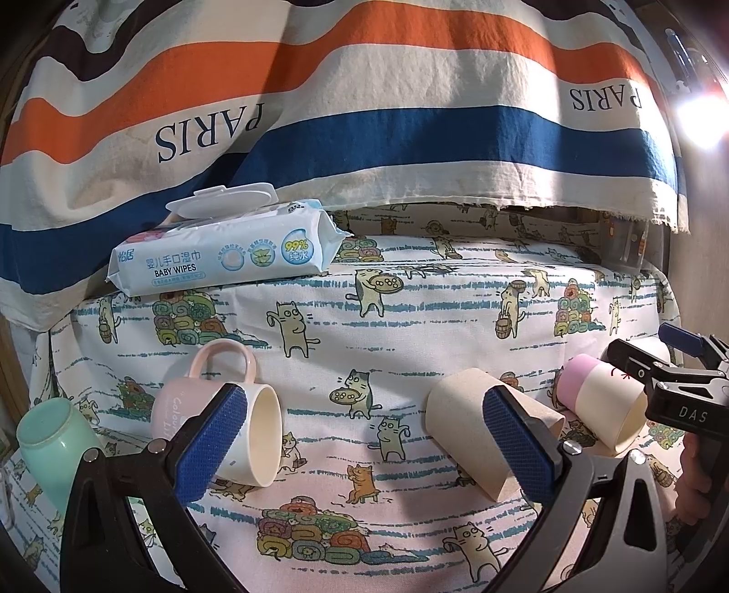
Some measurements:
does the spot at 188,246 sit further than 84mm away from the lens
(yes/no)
Yes.
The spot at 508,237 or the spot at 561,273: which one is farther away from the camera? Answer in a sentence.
The spot at 508,237 lies farther out.
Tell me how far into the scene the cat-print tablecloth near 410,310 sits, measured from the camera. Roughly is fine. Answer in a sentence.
The depth is 227mm.
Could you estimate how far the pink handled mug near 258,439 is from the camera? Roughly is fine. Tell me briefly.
216mm, roughly.
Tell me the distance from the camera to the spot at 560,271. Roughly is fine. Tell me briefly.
Estimated at 248mm.
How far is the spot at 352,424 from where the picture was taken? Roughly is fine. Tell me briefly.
Close to 245mm.
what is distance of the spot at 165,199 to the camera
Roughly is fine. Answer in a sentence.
The depth is 211mm.
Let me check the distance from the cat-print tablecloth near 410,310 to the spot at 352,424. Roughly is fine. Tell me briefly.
About 119mm apart.
